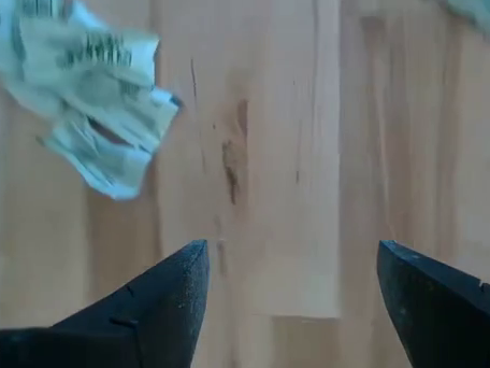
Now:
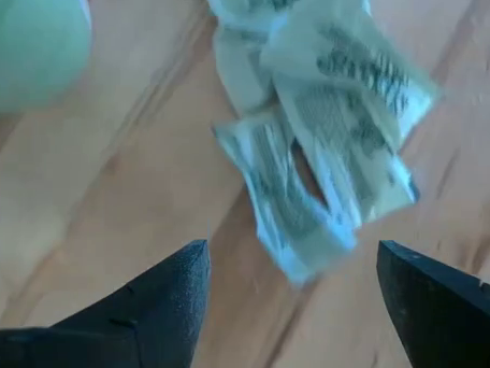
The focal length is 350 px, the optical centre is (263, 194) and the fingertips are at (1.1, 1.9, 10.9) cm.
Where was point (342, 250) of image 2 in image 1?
[149, 163]
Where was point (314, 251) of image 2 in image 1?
[133, 175]
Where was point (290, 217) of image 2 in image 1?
[109, 164]
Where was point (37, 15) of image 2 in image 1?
out of view
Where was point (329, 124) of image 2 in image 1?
[102, 95]
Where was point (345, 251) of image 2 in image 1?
[151, 162]
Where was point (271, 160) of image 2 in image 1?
[81, 138]
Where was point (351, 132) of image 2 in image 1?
[120, 92]
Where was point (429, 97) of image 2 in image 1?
[153, 40]
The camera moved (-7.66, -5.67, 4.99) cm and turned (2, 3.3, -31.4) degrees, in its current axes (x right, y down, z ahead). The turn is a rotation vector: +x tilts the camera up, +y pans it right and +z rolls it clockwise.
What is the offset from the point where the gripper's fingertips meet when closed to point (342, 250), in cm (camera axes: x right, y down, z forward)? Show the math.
In image 1: (149, 163)
Lens distortion: small
Corrected for the turn = (149, 163) rotated by (-2, -3.3, 31.4) degrees = (158, 113)
Parallax in x = 158 - 342 = -184 px
Pixels from centre = 158 - 263 = -105 px
Depth = (focal length * move right - pixels from centre * move ahead) / parallax = (350 * (-7.66) - (-105) * 4.99) / (-184) = (-2681 - (-523.95)) / (-184) = -2157.05 / (-184) = 11.7 cm
Right of the camera = (x - centre x) * depth / focal length = (342 - 263) * 11.7 / 350 = 2.6 cm
Down from the camera = (y - centre y) * depth / focal length = (250 - 194) * 11.7 / 350 = 1.9 cm
Offset = (right, down, depth) - fingertips = (2.6, 1.9, 11.7) - (1.1, 1.9, 10.9) = (1.5, 0.0, 0.8) cm
Between the fingers? maybe
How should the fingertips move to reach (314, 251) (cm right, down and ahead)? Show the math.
In image 1: (133, 175)
Lens distortion: small
Corrected for the turn = (133, 175) rotated by (-2, -3.3, 31.4) degrees = (138, 115)
Parallax in x = 138 - 314 = -176 px
Pixels from centre = 138 - 263 = -125 px
Depth = (focal length * move right - pixels from centre * move ahead) / parallax = (350 * (-7.66) - (-125) * 4.99) / (-176) = (-2681 - (-623.75)) / (-176) = -2057.25 / (-176) = 11.7 cm
Right of the camera = (x - centre x) * depth / focal length = (314 - 263) * 11.7 / 350 = 1.7 cm
Down from the camera = (y - centre y) * depth / focal length = (251 - 194) * 11.7 / 350 = 1.9 cm
Offset = (right, down, depth) - fingertips = (1.7, 1.9, 11.7) - (1.1, 1.9, 10.9) = (0.6, 0.0, 0.8) cm
Between the fingers? maybe
